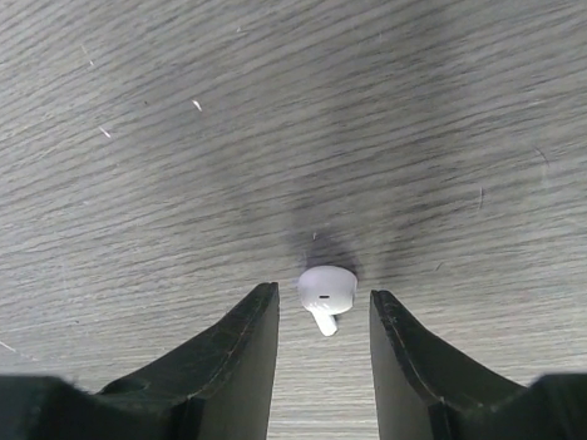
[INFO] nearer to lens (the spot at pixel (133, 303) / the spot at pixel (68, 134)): The spot at pixel (68, 134)
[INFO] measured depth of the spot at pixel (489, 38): 4.0 in
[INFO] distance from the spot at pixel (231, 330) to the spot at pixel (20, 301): 6.4 in
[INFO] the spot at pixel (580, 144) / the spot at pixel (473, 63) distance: 1.2 in
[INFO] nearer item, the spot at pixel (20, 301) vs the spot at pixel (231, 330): The spot at pixel (231, 330)
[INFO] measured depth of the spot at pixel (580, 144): 4.2 in
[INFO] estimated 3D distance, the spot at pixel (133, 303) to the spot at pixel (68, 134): 2.9 in
